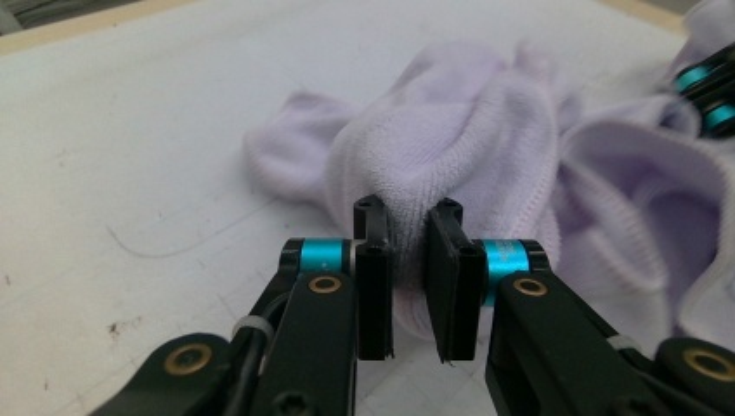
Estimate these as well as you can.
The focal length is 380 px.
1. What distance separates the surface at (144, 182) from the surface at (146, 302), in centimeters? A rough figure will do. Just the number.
7
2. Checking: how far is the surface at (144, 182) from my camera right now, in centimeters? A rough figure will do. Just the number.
20
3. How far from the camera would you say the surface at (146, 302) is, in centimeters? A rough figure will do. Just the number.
16
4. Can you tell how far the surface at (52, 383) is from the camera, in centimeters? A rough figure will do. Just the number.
14
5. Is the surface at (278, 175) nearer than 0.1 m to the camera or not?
No
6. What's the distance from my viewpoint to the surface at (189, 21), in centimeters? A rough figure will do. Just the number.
31
